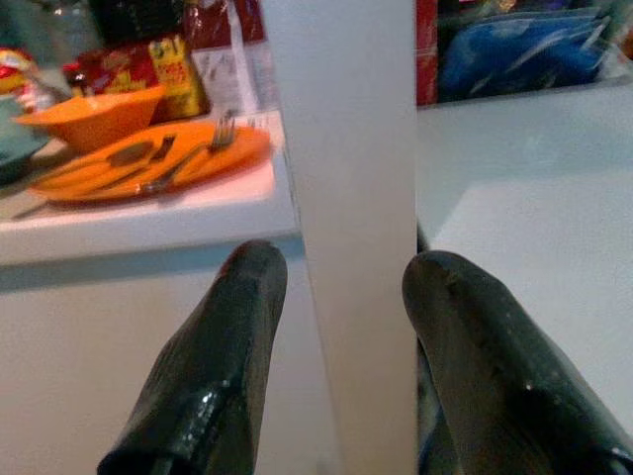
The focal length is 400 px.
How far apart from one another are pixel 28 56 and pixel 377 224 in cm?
68.9

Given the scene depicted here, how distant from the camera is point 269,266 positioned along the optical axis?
0.286 feet

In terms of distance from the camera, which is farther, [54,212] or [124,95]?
[124,95]

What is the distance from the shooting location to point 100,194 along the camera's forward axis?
345 mm

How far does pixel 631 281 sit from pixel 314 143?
24.6 centimetres

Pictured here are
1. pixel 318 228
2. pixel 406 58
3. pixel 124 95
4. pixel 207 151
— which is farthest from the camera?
pixel 124 95

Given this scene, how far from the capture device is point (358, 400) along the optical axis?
0.44m

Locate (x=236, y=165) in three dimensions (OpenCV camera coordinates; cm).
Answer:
(-7.3, -6.2, 36.9)

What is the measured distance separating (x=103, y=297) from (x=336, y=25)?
0.31m

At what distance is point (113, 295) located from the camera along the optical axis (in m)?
0.37

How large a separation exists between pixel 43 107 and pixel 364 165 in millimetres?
622

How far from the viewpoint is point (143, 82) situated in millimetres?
621

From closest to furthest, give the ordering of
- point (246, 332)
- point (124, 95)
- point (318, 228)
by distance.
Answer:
point (246, 332) → point (318, 228) → point (124, 95)

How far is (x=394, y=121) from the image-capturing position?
274 millimetres

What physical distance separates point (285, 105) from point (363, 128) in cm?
5.6

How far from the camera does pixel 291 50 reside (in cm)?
25.3

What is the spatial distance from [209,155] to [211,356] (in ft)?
1.19

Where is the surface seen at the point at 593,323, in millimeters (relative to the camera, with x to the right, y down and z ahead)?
(175, 56, 251)

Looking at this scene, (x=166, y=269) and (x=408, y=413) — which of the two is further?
(x=408, y=413)

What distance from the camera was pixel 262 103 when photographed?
0.60 meters

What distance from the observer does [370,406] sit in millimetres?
447

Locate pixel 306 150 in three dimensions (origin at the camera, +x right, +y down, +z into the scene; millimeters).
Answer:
(-7, -59, 289)
